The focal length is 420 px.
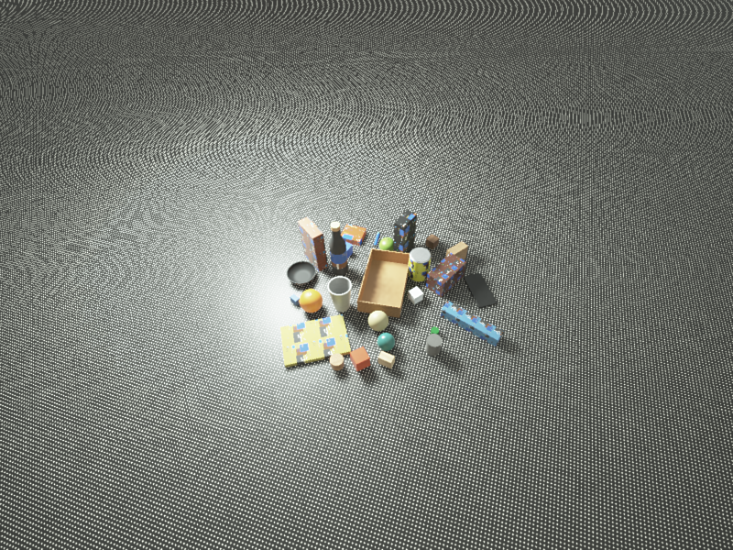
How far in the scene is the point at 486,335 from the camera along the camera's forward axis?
1.352 m

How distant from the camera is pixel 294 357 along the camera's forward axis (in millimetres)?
1342

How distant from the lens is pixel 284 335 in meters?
1.395

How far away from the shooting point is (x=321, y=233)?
146.1cm

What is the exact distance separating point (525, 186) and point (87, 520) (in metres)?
1.900

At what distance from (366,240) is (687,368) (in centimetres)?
113.1

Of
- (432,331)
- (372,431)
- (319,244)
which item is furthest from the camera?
(319,244)

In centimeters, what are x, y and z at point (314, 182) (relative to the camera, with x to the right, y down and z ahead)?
(-23.4, -41.7, 192.2)

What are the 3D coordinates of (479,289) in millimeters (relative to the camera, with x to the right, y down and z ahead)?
(400, 50, 1500)

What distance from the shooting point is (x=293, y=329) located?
1408mm

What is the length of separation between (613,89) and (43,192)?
2.958 meters

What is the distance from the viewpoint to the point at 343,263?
152.1cm

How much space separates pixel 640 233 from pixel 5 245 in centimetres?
253.5

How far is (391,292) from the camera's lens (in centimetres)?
150.8

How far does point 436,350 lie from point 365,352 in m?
0.223

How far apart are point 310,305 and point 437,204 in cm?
74.0

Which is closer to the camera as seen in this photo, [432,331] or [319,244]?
[432,331]

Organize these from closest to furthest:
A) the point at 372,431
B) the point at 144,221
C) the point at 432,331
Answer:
the point at 372,431, the point at 432,331, the point at 144,221

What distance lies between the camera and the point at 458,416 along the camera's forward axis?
1221 mm

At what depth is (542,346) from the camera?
1.356 meters

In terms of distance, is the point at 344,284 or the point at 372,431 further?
the point at 344,284

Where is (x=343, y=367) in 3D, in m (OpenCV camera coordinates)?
(-0.073, 0.288, 1.330)

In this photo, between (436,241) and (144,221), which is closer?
(436,241)
